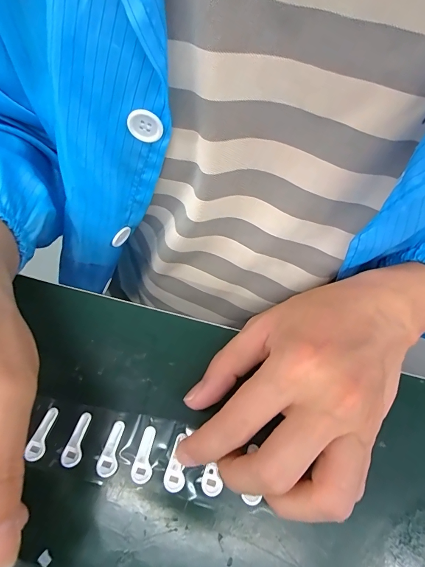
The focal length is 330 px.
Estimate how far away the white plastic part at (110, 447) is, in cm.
18.8
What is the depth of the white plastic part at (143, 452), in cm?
18.6
